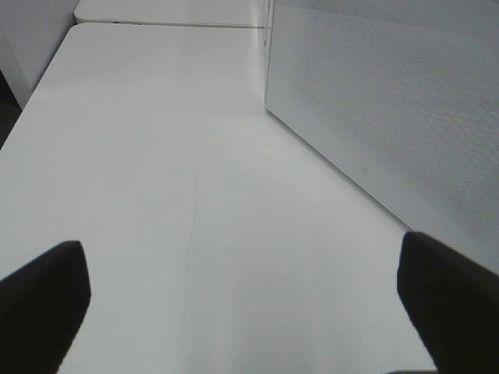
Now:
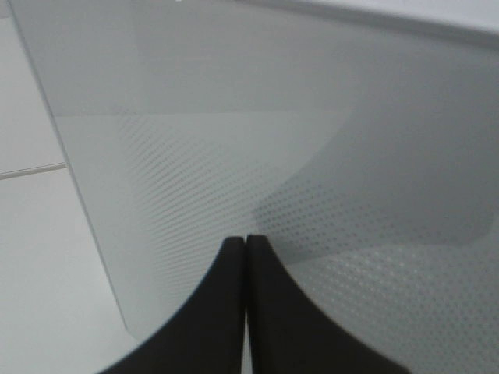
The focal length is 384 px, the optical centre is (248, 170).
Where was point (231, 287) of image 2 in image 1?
on the gripper
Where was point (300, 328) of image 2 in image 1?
on the gripper
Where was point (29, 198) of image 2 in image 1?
[220, 35]
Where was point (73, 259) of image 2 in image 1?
[246, 69]
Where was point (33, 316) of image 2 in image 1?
[226, 88]
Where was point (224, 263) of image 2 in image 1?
on the gripper
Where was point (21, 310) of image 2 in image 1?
[220, 84]
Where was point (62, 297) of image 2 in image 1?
[241, 84]
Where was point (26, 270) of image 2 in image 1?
[222, 69]
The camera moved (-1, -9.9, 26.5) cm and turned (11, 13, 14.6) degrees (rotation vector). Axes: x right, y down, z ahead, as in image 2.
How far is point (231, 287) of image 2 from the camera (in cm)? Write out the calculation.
Same point in image 1: it moves with the camera, so can't triangulate
Estimated depth ≈ 8.8 cm
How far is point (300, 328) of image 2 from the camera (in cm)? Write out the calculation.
Same point in image 1: it moves with the camera, so can't triangulate
Estimated depth ≈ 7.1 cm
